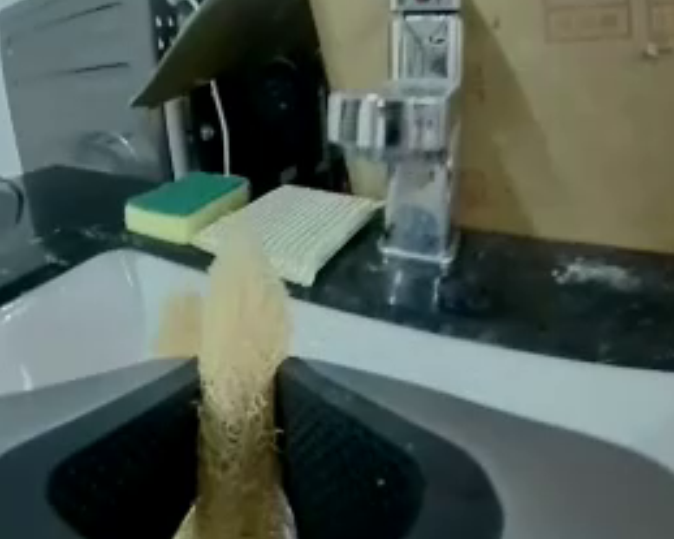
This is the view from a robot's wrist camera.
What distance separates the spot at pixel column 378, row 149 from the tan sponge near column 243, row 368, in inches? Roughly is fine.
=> 3in
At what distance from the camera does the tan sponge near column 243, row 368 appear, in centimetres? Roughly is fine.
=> 10cm
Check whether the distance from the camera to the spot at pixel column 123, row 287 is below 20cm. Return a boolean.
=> False
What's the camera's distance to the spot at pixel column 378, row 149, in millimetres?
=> 124mm
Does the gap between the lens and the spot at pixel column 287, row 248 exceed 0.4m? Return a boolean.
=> False
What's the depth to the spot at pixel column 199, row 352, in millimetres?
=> 101mm
